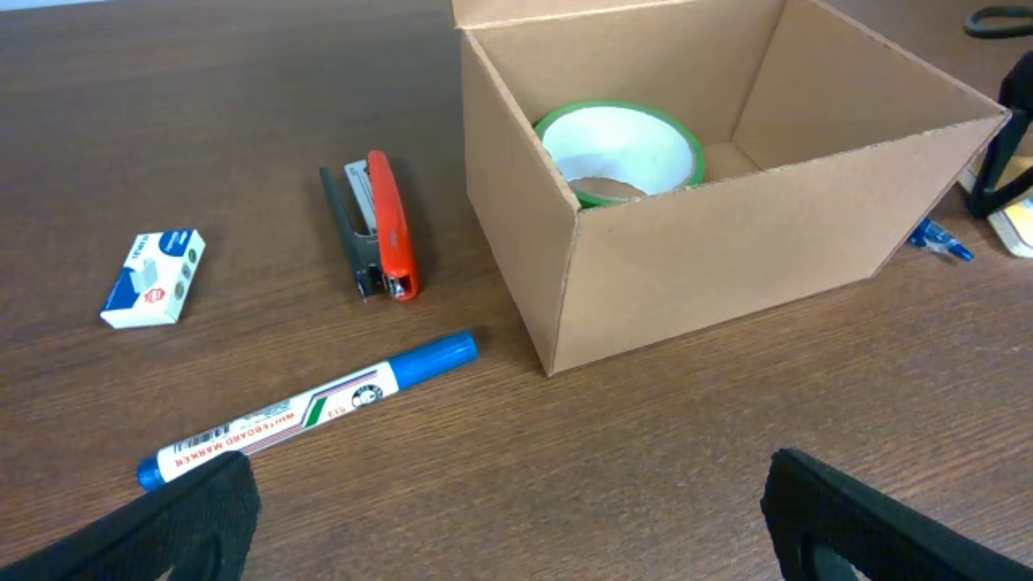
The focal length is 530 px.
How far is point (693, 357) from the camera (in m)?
0.251
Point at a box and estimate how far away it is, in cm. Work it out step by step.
Position in the image: (158, 268)
Opposite edges: (134, 326), (178, 230)
Apparent size = √((178 - 134)² + (326 - 230)²) = 106 px
Physical size ≈ 5.3 cm
Distance from the camera = focal length · physical size / apparent size = 530 · 5.3 / 106 = 26.5 cm
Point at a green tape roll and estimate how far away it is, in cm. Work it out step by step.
Position in the image: (610, 139)
Opposite edges: (614, 179), (627, 104)
Apparent size = √((627 - 614)² + (179 - 104)²) = 76 px
Physical size ≈ 4.3 cm
Distance from the camera = focal length · physical size / apparent size = 530 · 4.3 / 76 = 30.0 cm
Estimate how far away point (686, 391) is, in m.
0.239
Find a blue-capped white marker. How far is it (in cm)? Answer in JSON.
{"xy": [317, 405], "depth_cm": 21.4}
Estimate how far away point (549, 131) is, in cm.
26.4
